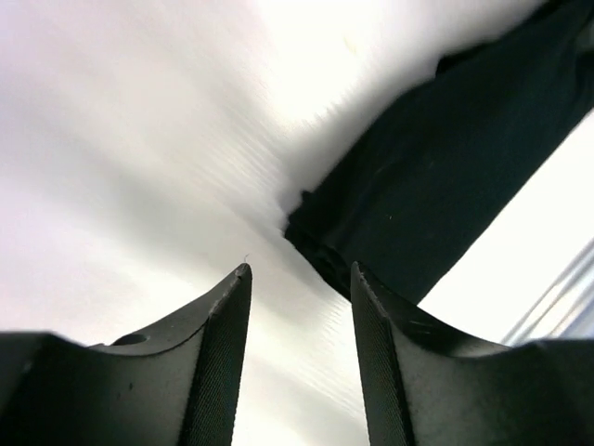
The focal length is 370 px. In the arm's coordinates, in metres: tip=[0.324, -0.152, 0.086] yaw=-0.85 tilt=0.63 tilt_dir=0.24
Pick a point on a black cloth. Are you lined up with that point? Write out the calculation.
Black cloth: at (440, 163)
Where the gripper would land if it went straight down: (255, 210)
Gap right in the picture ~ 0.118 m
Gap up in the picture ~ 0.027 m
Picture right, in the arm's axes = (cos(yaw), sin(yaw)) = (cos(-0.85), sin(-0.85)) = (0.660, -0.751)
Picture up, in the arm's axes = (-sin(yaw), cos(yaw)) = (0.751, 0.660)
Move = gap right * picture right + gap up * picture up = 0.118 * (0.660, -0.751) + 0.027 * (0.751, 0.660) = (0.098, -0.071) m
New position = tip + move = (0.324, -0.152) + (0.098, -0.071) = (0.422, -0.223) m
Distance to move = sqrt(0.098**2 + (-0.071)**2) = 0.121 m
Lined up (within 0.02 m)? 0.121 >= 0.02, so no
